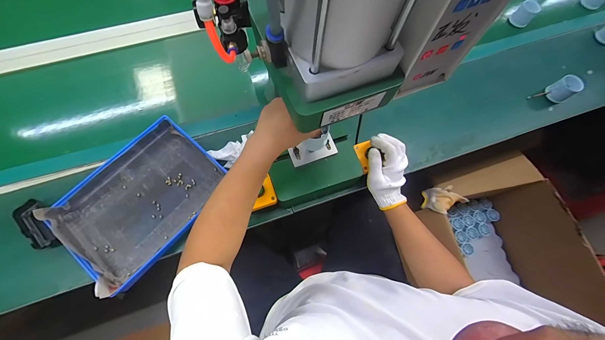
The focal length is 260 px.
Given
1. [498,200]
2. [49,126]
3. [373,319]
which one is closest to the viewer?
[373,319]

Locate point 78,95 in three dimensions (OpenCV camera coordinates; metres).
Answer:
(-0.606, -0.202, 0.710)

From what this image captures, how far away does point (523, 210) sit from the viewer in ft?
3.905

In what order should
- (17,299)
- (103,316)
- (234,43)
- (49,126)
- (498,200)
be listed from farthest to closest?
1. (498,200)
2. (103,316)
3. (49,126)
4. (17,299)
5. (234,43)

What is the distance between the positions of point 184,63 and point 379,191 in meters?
0.607

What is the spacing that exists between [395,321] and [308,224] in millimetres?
969

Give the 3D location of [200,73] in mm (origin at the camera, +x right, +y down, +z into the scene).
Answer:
(-275, -262, 710)

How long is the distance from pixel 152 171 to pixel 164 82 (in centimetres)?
26.6

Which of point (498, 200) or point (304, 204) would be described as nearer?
point (304, 204)

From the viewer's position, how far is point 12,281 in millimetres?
535

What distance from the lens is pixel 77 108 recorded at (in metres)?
0.686

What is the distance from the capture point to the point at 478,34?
0.283 metres

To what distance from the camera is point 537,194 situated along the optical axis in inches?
42.61

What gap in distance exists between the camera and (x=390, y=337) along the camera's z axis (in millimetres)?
282

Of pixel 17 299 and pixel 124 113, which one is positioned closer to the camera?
pixel 17 299

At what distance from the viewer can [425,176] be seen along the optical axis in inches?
38.28

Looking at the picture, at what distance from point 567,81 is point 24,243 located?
4.569 ft

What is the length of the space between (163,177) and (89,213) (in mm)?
168

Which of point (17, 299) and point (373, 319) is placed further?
point (17, 299)

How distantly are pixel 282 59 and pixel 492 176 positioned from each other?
1364 millimetres

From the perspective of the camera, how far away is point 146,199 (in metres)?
0.587

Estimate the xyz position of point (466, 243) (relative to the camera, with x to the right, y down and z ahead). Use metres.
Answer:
(0.766, 0.341, 1.227)

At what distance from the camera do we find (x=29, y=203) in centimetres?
55.7
